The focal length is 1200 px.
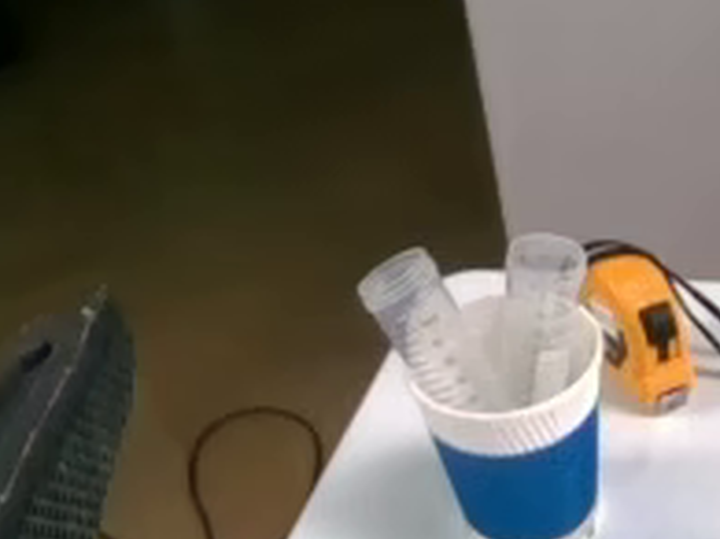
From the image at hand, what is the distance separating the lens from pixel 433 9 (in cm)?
281.7

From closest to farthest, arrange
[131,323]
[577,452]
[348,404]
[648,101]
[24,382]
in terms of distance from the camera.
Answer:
1. [24,382]
2. [577,452]
3. [648,101]
4. [348,404]
5. [131,323]

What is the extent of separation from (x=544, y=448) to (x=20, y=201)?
2230 mm

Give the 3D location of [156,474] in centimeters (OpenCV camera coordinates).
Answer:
(-29.4, 30.2, 176.3)

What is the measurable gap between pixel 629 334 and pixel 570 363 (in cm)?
9.0

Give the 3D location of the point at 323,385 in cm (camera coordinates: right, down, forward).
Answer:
(-5.3, 17.9, 183.5)

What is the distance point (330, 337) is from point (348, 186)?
1.461ft

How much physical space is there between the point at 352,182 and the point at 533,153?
104.9cm

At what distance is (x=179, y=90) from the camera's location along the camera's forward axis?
9.082 ft

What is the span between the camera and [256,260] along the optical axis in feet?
7.070

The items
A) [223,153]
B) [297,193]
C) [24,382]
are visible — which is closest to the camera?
[24,382]

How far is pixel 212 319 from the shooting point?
2.041m

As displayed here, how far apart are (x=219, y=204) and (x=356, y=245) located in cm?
35.2

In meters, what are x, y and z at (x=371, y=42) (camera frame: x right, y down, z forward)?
(0.032, -0.504, 2.745)

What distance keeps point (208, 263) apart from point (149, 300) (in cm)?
12.5

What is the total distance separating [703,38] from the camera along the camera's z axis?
4.013ft

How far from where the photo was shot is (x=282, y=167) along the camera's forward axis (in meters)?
2.389

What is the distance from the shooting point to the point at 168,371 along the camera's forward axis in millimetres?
1953

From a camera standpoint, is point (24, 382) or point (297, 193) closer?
point (24, 382)

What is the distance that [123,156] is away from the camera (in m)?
2.583

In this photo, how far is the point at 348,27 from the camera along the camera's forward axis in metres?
2.841

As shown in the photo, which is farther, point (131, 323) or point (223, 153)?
point (223, 153)

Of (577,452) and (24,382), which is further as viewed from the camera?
(577,452)
